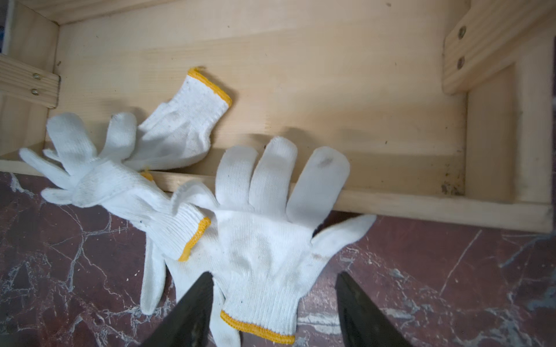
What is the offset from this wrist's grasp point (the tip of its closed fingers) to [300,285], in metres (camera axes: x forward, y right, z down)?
(0.092, 0.025, 0.052)

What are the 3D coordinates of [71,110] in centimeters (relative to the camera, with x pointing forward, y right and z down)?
(29.5, -30.6, -8.6)

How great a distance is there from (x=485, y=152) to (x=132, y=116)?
0.345m

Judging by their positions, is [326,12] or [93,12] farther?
[93,12]

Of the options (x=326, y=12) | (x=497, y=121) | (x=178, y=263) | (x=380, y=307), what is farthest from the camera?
(x=178, y=263)

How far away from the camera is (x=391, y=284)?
17.4cm

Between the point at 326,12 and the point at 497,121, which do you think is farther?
the point at 326,12

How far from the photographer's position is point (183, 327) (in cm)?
6.7

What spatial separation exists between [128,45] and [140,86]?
63mm

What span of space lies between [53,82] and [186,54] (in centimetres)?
23.7

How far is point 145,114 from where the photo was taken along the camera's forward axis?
255mm

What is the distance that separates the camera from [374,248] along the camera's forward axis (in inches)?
7.08

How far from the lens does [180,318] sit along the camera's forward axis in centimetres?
6.8

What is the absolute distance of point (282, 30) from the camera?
0.692 feet

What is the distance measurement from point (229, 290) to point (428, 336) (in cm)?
18.2

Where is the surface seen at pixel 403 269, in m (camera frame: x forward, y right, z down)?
(0.173, 0.115, 0.082)

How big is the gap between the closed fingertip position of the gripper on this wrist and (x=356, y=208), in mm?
76

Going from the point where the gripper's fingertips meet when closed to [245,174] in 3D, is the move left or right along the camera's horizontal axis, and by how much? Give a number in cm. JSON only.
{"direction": "left", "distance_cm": 2.3}

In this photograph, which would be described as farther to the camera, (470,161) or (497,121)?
(470,161)

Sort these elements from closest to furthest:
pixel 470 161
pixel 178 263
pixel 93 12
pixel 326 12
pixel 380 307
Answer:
pixel 470 161 < pixel 380 307 < pixel 326 12 < pixel 178 263 < pixel 93 12

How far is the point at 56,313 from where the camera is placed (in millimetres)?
284

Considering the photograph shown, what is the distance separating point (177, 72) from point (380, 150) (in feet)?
0.814

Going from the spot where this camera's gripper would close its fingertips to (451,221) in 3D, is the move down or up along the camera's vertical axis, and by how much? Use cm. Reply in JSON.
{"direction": "up", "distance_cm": 2.1}

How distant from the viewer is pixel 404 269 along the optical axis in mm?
172

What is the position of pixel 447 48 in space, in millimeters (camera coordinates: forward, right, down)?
(162, 145, -95)

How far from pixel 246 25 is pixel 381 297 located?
0.967 feet

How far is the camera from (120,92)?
0.270 m
